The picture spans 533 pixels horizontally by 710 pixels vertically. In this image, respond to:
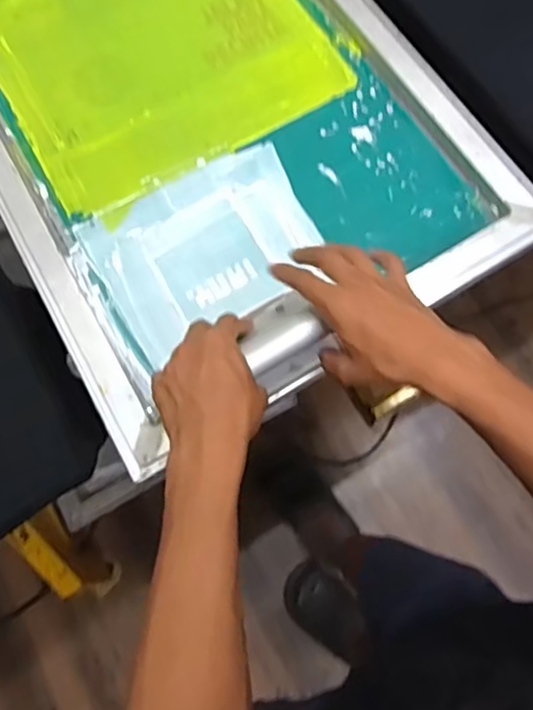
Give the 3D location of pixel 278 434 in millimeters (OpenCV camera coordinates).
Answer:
(26, 163, 1345)

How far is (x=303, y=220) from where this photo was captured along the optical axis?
2.090ft

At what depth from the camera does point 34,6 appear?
28.84 inches

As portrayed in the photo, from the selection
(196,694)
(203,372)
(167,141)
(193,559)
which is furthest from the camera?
(167,141)

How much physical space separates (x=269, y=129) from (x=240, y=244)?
0.14m

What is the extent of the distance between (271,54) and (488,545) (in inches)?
44.26

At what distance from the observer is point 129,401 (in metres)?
0.57

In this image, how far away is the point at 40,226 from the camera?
61.7 centimetres

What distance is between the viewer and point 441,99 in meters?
0.64

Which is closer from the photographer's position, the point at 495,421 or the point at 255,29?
the point at 495,421

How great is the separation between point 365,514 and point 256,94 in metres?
0.98

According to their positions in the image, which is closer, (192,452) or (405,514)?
(192,452)

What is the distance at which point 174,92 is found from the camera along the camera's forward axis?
69.1cm

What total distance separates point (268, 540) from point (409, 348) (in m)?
1.06

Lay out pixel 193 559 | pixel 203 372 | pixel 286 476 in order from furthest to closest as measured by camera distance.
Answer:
1. pixel 286 476
2. pixel 203 372
3. pixel 193 559

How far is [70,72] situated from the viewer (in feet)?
2.30

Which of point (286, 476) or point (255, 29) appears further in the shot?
point (286, 476)

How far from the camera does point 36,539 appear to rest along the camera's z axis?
108.0cm

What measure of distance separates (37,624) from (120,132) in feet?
3.43

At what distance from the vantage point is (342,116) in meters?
0.67

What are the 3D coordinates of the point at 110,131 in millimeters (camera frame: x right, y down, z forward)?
(-173, -249, 681)

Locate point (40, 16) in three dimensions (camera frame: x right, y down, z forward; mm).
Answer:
(-271, -406, 728)

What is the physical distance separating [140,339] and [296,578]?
88.4 centimetres
